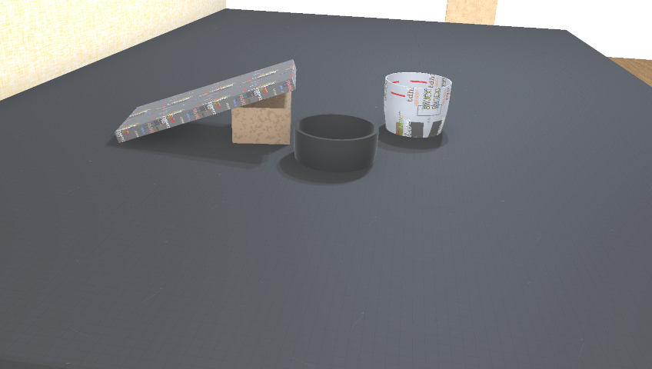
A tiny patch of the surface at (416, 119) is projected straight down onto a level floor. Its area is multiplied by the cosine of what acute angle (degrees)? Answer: 84
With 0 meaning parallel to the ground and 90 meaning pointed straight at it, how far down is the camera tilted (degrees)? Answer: 24
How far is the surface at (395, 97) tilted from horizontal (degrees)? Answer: 89
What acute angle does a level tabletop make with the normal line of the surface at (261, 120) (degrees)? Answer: 0
